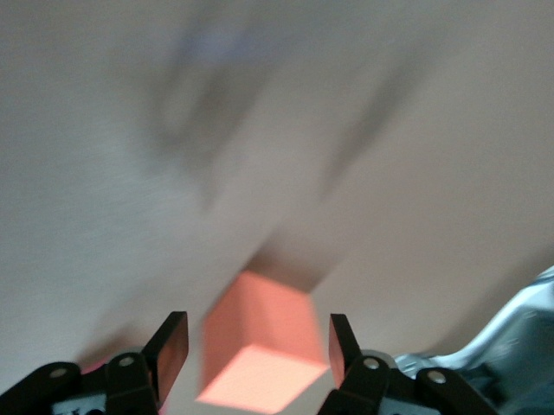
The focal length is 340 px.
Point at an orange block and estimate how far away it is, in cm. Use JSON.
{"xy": [262, 350], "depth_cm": 19.3}
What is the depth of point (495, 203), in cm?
24.1
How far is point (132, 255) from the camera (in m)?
0.217
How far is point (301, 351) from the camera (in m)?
0.209
